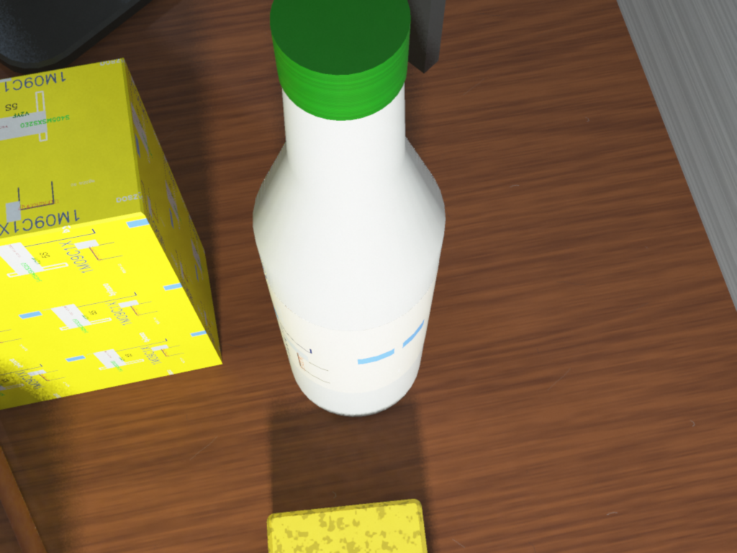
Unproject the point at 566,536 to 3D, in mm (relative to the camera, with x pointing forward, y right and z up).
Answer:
(365, 84, -109)

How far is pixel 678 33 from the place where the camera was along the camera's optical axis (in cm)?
41.2

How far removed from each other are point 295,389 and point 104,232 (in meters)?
0.15

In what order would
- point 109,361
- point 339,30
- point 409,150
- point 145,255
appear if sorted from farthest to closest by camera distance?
point 109,361, point 145,255, point 409,150, point 339,30

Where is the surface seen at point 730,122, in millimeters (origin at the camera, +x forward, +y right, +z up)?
(380, 159, 67)

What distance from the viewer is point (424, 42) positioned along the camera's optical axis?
0.30 metres

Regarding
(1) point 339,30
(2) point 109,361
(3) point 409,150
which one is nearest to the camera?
(1) point 339,30

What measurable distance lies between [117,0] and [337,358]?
266mm

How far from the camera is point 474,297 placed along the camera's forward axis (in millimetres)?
407

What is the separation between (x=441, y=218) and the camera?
0.869ft

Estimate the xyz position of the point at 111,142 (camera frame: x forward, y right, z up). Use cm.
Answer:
(26.6, -7.9, 4.1)

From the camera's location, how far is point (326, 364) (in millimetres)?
318

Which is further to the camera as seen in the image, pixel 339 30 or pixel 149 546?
pixel 149 546

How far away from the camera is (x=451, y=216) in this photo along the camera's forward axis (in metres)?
0.42

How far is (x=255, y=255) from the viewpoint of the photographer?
1.364 ft

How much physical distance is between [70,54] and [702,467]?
1.210 feet

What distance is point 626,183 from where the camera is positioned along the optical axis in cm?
43.1

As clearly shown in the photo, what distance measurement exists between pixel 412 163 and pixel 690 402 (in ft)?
0.71

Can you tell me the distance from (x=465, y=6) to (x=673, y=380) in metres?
0.23

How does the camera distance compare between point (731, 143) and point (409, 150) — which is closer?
point (409, 150)

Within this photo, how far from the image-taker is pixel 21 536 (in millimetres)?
357

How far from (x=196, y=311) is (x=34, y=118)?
0.10 meters
